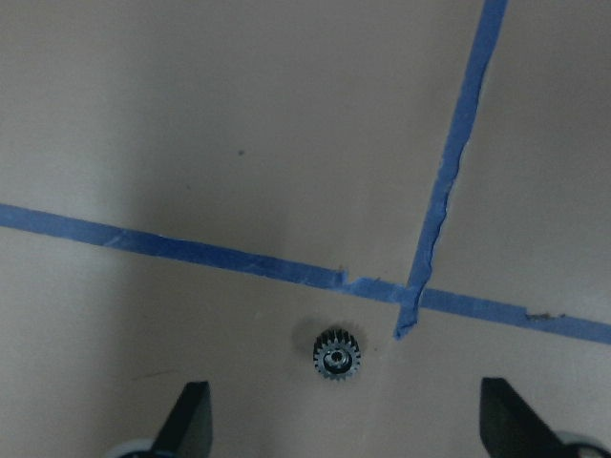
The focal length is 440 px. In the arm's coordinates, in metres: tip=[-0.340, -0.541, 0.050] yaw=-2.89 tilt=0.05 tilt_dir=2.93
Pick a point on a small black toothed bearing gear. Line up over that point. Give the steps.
Small black toothed bearing gear: pixel (336, 347)
Where the gripper would land: (332, 345)
Offset right in the image ≈ 0.002 m
Offset up in the image ≈ -0.001 m
Image right, in the arm's axes = (cos(yaw), sin(yaw)) = (cos(-2.89), sin(-2.89)) = (-0.969, -0.249)
Image up, in the arm's axes = (-sin(yaw), cos(yaw)) = (0.249, -0.969)
Move = offset right × image right + offset up × image up = 0.002 × (-0.969, -0.249) + (-0.001) × (0.249, -0.969) = (-0.002, 0.000) m
Goal = tip + move = (-0.340, -0.541) + (-0.002, 0.000) = (-0.342, -0.541) m
Distance to move = √((-0.002)² + 0.000²) = 0.002 m
Lined up already (within 0.02 m)? 0.002 < 0.02, so yes
